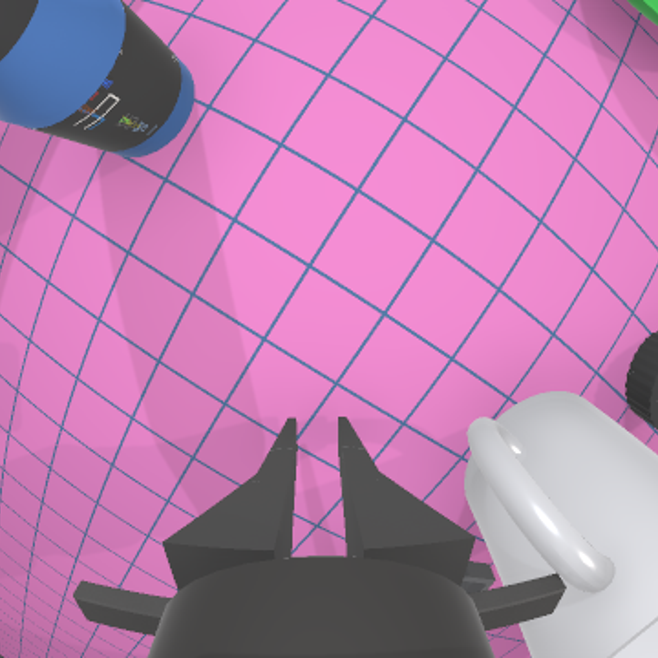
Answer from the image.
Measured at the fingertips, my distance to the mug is 113 millimetres.
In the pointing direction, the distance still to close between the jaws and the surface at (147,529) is 11 millimetres.
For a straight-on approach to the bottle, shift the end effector 60 millimetres left and 120 millimetres up.
